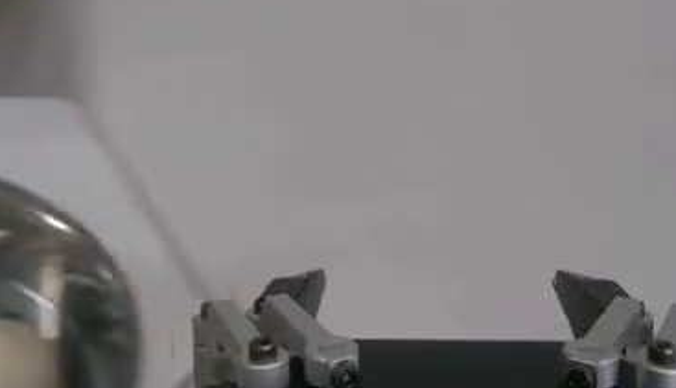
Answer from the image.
Input: Do you think pixel (x=592, y=24) or pixel (x=13, y=269) is closer to the camera? Tell me briefly.
Output: Comparing pixel (x=592, y=24) and pixel (x=13, y=269), the smaller distance from the camera belongs to pixel (x=592, y=24).
Input: Report the depth value at pixel (x=28, y=262). A rough figure will do. Tell me briefly.
Output: Relative to the camera, pixel (x=28, y=262) sits at a depth of 41cm.
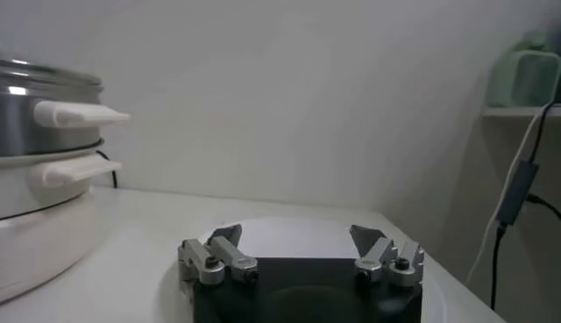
Input: Do you think pixel (x=401, y=46) or pixel (x=16, y=231) is closer to the camera? Tell me briefly.
Output: Comparing pixel (x=401, y=46) and pixel (x=16, y=231), the smaller distance from the camera belongs to pixel (x=16, y=231).
Input: Report the depth value at pixel (x=499, y=57). A rough figure will do. Tell me briefly.
Output: Relative to the camera, pixel (x=499, y=57) sits at a depth of 66cm.
